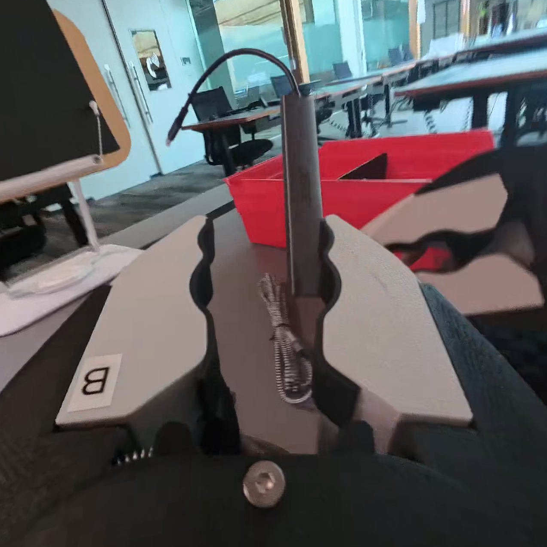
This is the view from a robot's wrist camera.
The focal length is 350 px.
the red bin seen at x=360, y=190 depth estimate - 35 centimeters
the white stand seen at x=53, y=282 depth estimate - 51 centimeters
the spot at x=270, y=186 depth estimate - 42 centimeters
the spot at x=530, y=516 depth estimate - 5 centimeters
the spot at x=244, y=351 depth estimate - 31 centimeters
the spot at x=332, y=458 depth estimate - 6 centimeters
